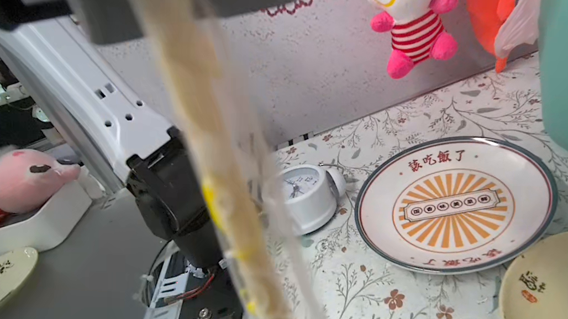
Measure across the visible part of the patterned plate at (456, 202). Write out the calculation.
Actual size ≈ 19.6 cm
Edge pixels: (356, 205), (555, 205)
Size in the image = 555 - 356 = 199 px
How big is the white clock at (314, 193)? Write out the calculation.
Actual size ≈ 7.9 cm
Edge pixels: (305, 164), (325, 224)
Size in the image = √((325 - 305)² + (224 - 164)²) = 63 px
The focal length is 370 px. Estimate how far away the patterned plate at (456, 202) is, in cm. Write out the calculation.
Distance from the camera = focal length · actual size / size in the image = 370 · 19.6 / 199 = 36.4 cm
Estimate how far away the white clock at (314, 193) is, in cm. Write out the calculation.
Distance from the camera = focal length · actual size / size in the image = 370 · 7.9 / 63 = 46.4 cm
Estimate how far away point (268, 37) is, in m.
0.637
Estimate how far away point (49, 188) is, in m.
0.604
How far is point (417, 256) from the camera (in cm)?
35.7
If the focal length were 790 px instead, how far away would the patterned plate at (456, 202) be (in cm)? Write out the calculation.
Distance from the camera = focal length · actual size / size in the image = 790 · 19.6 / 199 = 77.8 cm
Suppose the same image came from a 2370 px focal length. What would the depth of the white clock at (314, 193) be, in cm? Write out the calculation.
Distance from the camera = focal length · actual size / size in the image = 2370 · 7.9 / 63 = 297.2 cm
